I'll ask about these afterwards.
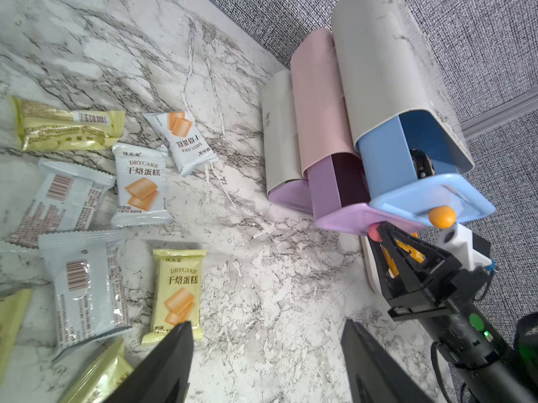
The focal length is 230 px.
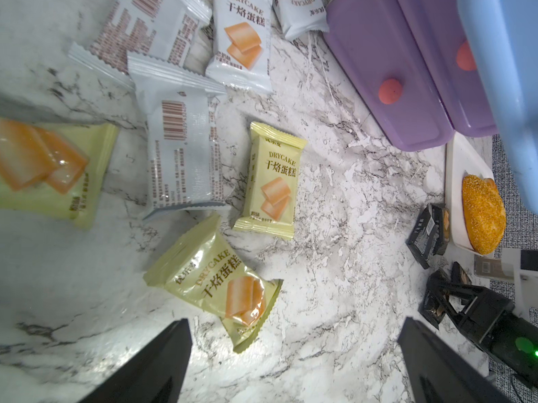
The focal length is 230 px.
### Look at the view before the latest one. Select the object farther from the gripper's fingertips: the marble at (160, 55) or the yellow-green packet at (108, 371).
The marble

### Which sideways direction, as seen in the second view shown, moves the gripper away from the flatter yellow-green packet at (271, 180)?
Right

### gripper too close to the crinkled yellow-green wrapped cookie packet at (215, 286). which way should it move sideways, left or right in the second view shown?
Right

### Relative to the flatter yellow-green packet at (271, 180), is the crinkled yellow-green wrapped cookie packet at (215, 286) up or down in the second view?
Down

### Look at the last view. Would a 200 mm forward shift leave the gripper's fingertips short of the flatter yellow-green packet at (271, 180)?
No

